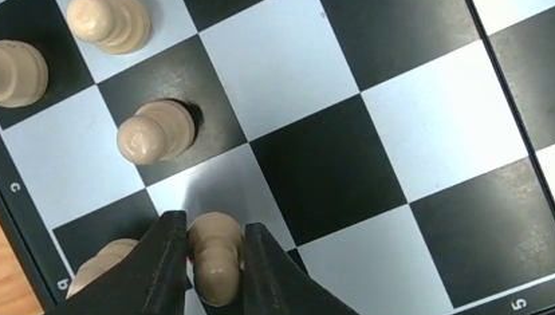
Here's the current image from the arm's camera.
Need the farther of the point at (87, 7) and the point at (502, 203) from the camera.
The point at (502, 203).

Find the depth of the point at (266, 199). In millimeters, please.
157 millimeters.

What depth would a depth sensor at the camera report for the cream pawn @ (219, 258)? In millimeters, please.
131 millimeters.

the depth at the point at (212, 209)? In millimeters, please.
158 millimeters.

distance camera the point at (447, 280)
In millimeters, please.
158 millimeters.

